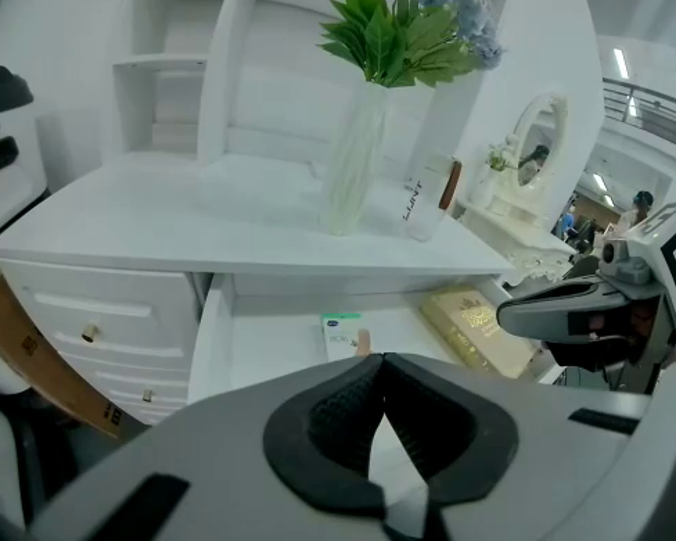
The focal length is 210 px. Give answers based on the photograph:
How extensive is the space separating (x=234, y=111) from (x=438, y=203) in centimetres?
67.0

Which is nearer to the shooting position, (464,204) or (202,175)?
(202,175)

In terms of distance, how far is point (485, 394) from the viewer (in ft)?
0.178

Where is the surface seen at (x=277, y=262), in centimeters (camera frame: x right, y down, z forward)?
(-6.8, -0.8, 23.5)

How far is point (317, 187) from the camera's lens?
47.7 cm

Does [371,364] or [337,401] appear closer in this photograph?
[337,401]

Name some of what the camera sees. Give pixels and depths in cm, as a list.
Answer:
- small green-and-white box [342,333]: 30.6 cm

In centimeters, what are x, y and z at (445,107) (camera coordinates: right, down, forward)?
(36.0, -57.9, 54.9)

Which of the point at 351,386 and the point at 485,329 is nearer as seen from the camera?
the point at 351,386

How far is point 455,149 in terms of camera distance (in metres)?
0.537

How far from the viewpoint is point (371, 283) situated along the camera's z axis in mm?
397

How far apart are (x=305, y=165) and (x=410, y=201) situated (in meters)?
0.440

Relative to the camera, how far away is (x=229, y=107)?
1.695 ft

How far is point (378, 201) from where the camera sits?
1.618 feet

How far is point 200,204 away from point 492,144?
117.3 cm

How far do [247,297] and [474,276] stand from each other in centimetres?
48.1

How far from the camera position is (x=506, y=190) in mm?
914

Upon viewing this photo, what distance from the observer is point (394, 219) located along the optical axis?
423mm
